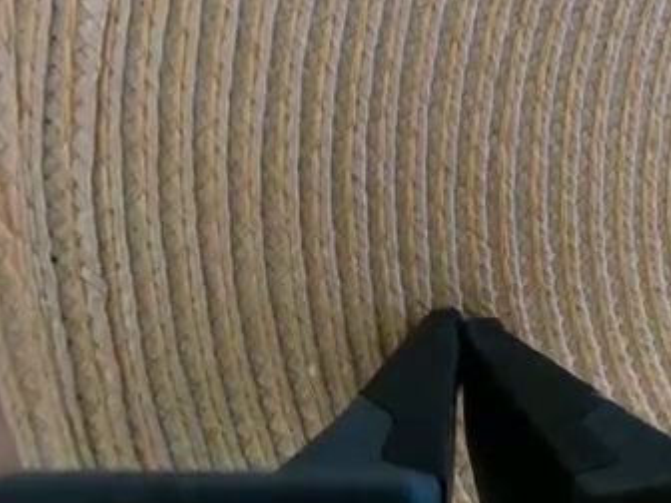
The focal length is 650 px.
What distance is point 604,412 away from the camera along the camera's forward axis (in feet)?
0.223

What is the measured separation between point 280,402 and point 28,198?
0.045 meters

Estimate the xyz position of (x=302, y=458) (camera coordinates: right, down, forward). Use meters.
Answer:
(-0.003, 0.020, 0.062)

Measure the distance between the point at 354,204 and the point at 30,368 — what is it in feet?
0.161

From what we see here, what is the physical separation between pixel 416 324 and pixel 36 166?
5.7 centimetres

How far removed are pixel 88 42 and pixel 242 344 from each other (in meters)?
0.046

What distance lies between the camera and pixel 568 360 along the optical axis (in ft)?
0.363

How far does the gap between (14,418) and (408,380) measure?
5.0 cm

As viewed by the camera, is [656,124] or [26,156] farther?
[656,124]

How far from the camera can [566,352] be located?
0.110m

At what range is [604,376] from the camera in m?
0.112

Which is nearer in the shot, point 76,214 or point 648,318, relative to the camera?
point 76,214

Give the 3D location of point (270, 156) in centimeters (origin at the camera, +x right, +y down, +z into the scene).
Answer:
(-0.9, -1.4, 9.7)

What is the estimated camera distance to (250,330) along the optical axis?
99 millimetres

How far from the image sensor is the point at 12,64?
3.17 inches

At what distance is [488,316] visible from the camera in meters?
0.105

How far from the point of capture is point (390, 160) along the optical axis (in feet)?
0.332

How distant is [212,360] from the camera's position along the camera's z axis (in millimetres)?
98

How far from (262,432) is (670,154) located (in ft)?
0.277

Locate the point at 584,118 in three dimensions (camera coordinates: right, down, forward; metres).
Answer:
(0.043, -0.023, 0.106)

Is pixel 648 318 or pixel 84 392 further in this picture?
pixel 648 318
